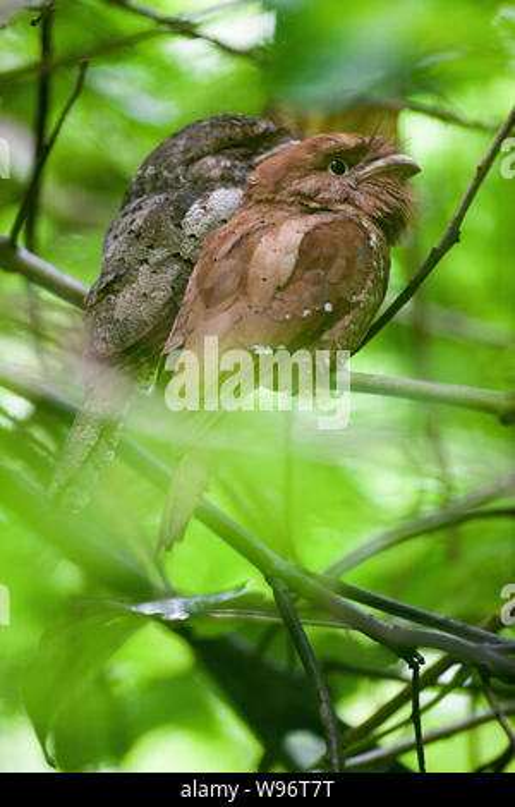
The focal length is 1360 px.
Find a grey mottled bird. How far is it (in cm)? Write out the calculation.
Pixel: (155, 273)
Edge pixels: (55, 493), (224, 115)
Span in pixels = √((224 - 55)² + (493 - 115)²) = 414 px
Actual span ≈ 20.0 cm
Depth = focal length · actual span / span in pixels = 1360 · 20.0 / 414 = 65.7 cm
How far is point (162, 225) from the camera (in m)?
0.660
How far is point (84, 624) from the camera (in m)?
0.740
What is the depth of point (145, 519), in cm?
82.0
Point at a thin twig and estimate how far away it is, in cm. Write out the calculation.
Pixel: (309, 670)
Edge pixels: (277, 577), (342, 766)
Span in pixels = √((342 - 277)² + (766 - 577)²) = 200 px
Actual span ≈ 9.7 cm
Depth = focal length · actual span / span in pixels = 1360 · 9.7 / 200 = 66.0 cm
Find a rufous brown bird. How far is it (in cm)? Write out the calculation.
Pixel: (294, 268)
Edge pixels: (160, 543), (376, 138)
Span in pixels = √((376 - 160)² + (543 - 138)²) = 459 px
Actual span ≈ 21.4 cm
Depth = focal length · actual span / span in pixels = 1360 · 21.4 / 459 = 63.4 cm
